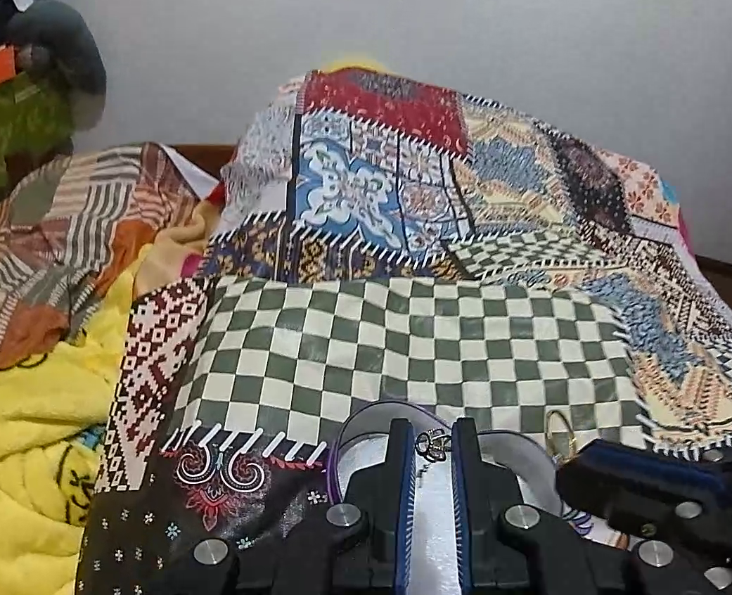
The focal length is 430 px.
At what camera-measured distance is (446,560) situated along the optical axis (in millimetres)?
134

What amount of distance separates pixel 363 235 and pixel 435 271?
0.079m

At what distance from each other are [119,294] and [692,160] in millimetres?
1911

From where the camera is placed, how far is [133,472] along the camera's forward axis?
0.605 feet

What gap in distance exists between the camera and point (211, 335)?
22.4cm

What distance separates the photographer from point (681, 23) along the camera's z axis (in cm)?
96.8

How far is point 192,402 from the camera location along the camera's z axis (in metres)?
0.192

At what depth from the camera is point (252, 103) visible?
1258mm

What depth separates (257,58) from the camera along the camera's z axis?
115.5cm

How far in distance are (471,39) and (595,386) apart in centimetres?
125.6

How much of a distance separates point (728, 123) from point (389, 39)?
1389 mm

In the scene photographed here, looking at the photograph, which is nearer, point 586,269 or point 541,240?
point 586,269

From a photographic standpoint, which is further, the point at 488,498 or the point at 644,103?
the point at 644,103

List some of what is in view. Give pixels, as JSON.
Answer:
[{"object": "yellow blanket", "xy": [13, 504]}, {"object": "gold ring", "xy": [559, 430]}]

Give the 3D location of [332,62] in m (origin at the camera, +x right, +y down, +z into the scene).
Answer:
(-0.126, -0.714, 1.180)

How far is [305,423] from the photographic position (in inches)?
7.55

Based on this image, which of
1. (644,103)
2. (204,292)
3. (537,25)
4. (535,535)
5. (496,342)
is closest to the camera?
(535,535)

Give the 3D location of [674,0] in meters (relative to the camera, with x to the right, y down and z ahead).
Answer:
(0.975, -1.052, 0.918)
